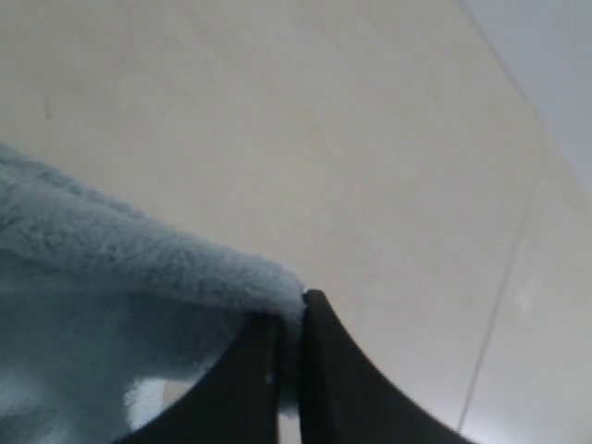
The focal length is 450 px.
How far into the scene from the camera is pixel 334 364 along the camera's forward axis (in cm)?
8.1

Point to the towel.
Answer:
(140, 269)

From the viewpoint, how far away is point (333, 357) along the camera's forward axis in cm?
8.4

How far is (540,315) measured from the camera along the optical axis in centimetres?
56.0

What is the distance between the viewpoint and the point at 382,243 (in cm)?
40.2

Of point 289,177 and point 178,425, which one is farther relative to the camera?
point 289,177

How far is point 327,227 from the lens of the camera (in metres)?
0.365

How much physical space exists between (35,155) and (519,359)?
526 mm

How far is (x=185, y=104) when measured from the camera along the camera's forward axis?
0.981 ft

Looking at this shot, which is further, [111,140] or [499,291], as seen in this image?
[499,291]

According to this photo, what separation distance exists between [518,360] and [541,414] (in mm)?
91

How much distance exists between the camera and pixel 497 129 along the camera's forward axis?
52.1 centimetres

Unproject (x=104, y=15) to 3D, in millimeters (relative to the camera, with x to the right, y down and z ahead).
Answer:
(-112, -111, 273)

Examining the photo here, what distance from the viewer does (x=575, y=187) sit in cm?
63.1

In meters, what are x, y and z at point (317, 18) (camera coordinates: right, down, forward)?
(0.019, -0.149, 0.371)

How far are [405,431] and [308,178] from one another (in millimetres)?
299

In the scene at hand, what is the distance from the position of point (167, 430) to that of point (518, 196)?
0.557 meters

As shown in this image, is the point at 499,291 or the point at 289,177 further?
the point at 499,291

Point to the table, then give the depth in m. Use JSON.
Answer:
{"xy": [277, 119], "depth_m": 0.343}
